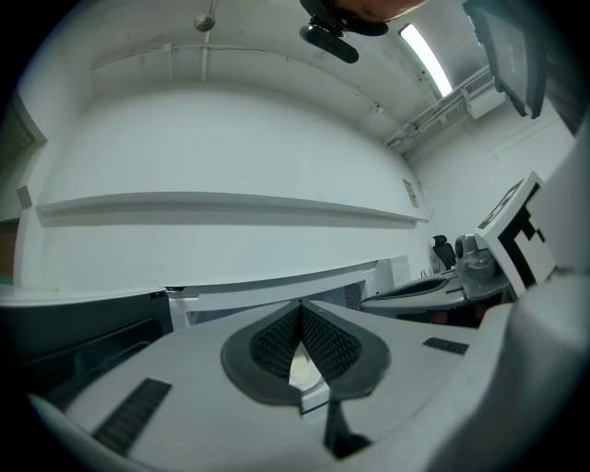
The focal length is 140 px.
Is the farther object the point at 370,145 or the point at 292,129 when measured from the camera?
the point at 370,145

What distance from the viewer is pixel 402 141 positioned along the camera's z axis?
2.100 metres

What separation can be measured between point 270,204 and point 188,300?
35.79 inches

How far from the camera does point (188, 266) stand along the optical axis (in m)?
0.704

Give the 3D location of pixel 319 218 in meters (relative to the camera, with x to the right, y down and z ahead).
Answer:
(0.196, -0.133, 1.183)

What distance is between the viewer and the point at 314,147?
1214mm

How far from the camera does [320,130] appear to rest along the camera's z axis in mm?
1342

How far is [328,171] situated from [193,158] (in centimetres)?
108.2

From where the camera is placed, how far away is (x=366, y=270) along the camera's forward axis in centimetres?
23.3

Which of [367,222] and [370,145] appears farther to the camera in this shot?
[370,145]

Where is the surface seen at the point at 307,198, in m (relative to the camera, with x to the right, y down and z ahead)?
(0.079, -0.264, 1.004)

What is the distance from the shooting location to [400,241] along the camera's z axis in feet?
5.569

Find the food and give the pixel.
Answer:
(303, 369)

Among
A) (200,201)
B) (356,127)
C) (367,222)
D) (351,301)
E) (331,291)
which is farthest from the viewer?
(356,127)

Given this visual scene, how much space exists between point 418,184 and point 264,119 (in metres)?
3.367

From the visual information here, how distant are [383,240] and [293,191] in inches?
49.89

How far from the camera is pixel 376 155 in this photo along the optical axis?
180.0 cm

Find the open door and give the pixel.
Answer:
(83, 336)

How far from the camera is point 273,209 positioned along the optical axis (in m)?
1.028
